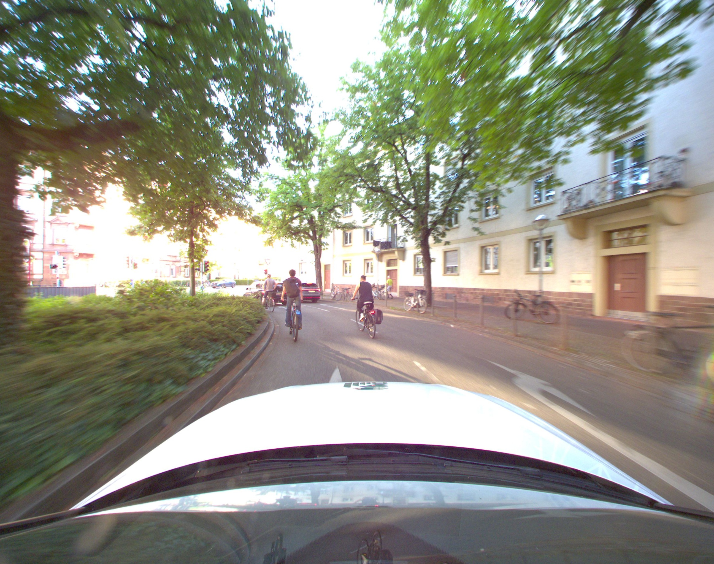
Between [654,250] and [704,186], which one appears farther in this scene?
[654,250]

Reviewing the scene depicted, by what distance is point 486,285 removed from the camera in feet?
50.0

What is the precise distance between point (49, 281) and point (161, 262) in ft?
43.8

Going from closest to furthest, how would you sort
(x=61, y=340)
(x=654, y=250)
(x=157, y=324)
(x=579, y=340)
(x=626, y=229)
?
(x=61, y=340)
(x=157, y=324)
(x=579, y=340)
(x=654, y=250)
(x=626, y=229)

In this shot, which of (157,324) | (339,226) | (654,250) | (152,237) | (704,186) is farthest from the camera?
(339,226)

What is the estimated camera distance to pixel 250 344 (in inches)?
221

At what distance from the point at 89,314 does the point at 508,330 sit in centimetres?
1051

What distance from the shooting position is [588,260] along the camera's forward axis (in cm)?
1028

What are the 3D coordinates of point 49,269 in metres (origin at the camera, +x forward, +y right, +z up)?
(33.55, -39.18, 1.31)

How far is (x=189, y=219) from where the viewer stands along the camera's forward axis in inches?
470

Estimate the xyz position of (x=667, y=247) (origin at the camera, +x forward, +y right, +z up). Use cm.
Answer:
(803, 917, 96)

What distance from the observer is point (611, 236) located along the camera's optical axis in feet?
32.8

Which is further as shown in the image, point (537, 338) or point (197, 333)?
point (537, 338)

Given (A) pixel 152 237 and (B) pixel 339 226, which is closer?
(A) pixel 152 237

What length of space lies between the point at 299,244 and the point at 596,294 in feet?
90.3

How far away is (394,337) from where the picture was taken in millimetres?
7318

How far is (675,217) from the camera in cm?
772

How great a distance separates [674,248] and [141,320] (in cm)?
1407

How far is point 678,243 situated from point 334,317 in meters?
11.3

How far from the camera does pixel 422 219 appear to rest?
13945 millimetres

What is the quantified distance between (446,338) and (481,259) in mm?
9980

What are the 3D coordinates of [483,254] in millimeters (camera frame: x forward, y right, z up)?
(15607, 7080, 1469)

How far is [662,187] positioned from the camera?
741 cm
